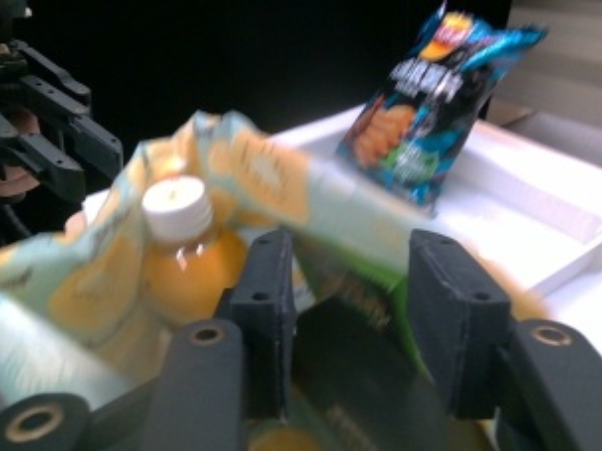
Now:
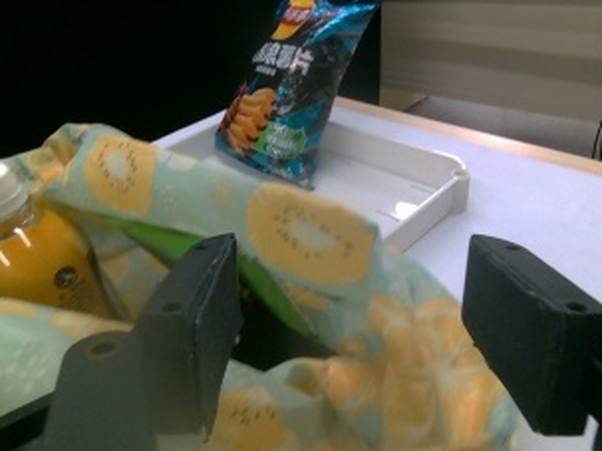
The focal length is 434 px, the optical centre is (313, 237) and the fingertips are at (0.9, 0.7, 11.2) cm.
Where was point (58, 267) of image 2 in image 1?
[226, 286]
